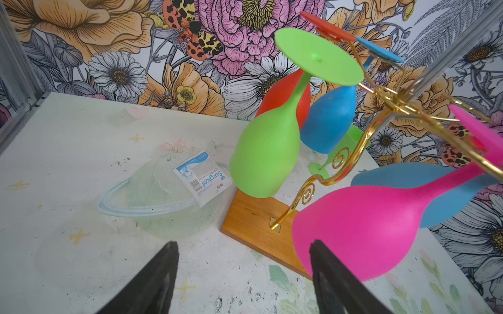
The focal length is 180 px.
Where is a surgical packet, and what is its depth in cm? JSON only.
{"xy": [202, 177], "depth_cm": 42.0}
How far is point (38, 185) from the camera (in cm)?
30.6
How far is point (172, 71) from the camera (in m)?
0.488
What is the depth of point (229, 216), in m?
0.368
